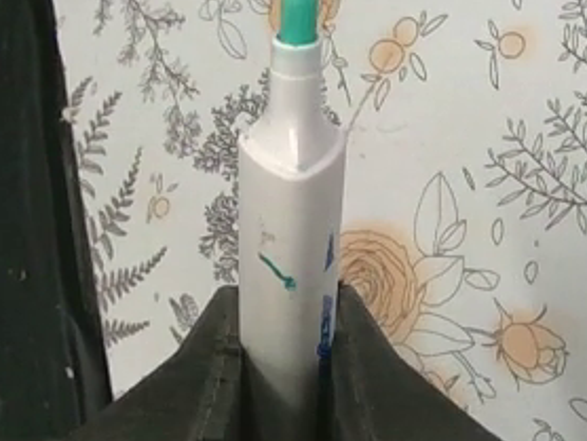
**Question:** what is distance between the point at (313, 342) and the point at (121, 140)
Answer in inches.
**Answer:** 9.4

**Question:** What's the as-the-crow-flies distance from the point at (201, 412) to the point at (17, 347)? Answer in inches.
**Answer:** 10.8

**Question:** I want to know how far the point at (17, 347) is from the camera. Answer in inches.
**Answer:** 13.4

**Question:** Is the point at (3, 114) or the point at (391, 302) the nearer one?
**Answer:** point at (391, 302)

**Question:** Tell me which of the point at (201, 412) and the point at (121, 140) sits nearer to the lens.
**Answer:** point at (201, 412)

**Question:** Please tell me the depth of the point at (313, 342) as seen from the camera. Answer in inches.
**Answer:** 4.2

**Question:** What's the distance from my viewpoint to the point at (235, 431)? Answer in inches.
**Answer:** 3.8

